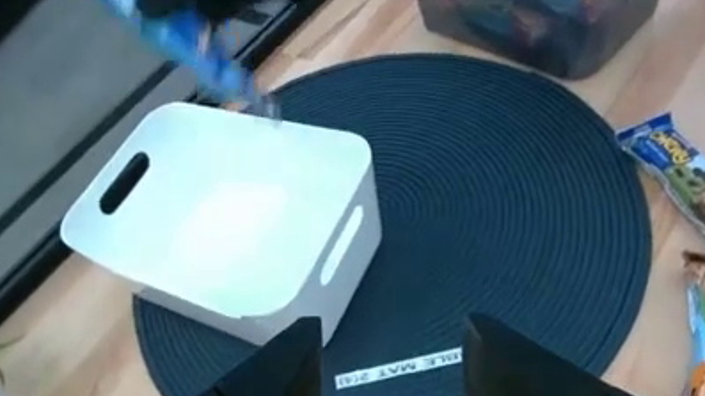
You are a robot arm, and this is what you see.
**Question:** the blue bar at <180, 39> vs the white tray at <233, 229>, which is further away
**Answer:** That would be the white tray.

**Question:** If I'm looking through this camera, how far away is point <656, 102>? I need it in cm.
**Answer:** Depth: 44.7 centimetres.

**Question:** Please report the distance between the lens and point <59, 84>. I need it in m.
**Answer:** It's roughly 2.243 metres from the lens.

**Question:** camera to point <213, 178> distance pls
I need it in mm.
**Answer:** Around 475 millimetres.

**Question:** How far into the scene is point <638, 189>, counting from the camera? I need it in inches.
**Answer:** Point <638, 189> sits about 15.8 inches away.

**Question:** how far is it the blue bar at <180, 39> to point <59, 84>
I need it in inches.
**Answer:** I get 90.8 inches.

